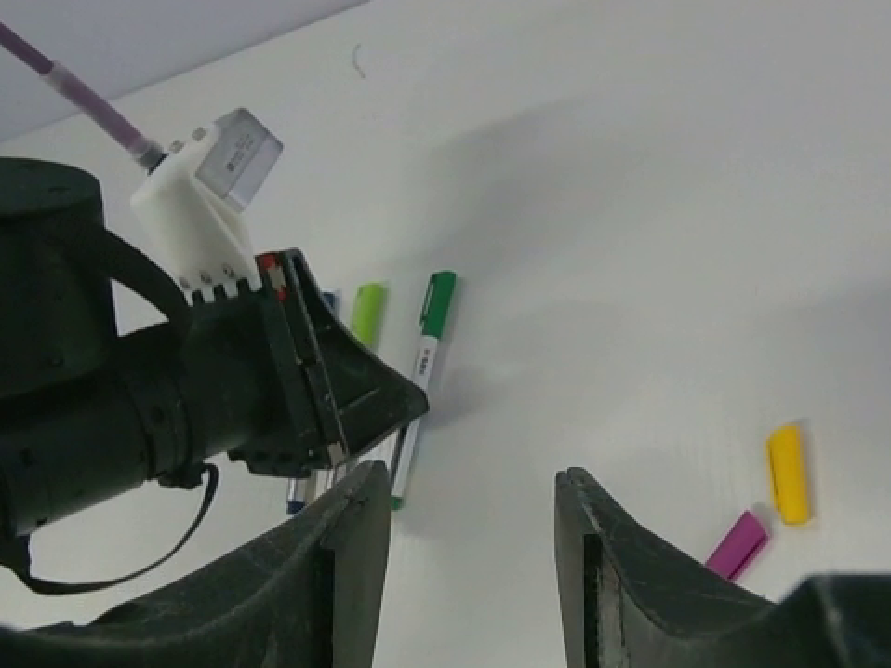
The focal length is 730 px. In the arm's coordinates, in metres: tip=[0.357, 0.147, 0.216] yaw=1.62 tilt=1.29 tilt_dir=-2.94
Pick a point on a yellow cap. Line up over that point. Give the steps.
Yellow cap: at (789, 473)
Going straight down, the gripper lands at: (701, 580)
Error right in the picture ≈ 0.043 m
Error up in the picture ≈ 0.041 m
Picture right, in the arm's axes = (cos(yaw), sin(yaw)) = (cos(1.62), sin(1.62)) = (-0.049, 0.999)
Picture up, in the arm's axes = (-sin(yaw), cos(yaw)) = (-0.999, -0.049)
Move = error right × picture right + error up × picture up = 0.043 × (-0.049, 0.999) + 0.041 × (-0.999, -0.049) = (-0.043, 0.041) m
Goal = tip + move = (0.357, 0.147) + (-0.043, 0.041) = (0.314, 0.188) m
Distance to move = √((-0.043)² + 0.041²) = 0.059 m
Lined up before moving (within 0.02 m)? 0.059 ≥ 0.02, so no
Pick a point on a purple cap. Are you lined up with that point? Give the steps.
Purple cap: at (739, 542)
Going straight down, the gripper lands at: (701, 580)
Error right in the picture ≈ 0.019 m
Error up in the picture ≈ 0.014 m
Picture right, in the arm's axes = (cos(yaw), sin(yaw)) = (cos(1.62), sin(1.62)) = (-0.049, 0.999)
Picture up, in the arm's axes = (-sin(yaw), cos(yaw)) = (-0.999, -0.049)
Move = error right × picture right + error up × picture up = 0.019 × (-0.049, 0.999) + 0.014 × (-0.999, -0.049) = (-0.015, 0.018) m
Goal = tip + move = (0.357, 0.147) + (-0.015, 0.018) = (0.342, 0.165) m
Distance to move = √((-0.015)² + 0.018²) = 0.023 m
Lined up (within 0.02 m)? 0.023 ≥ 0.02, so no
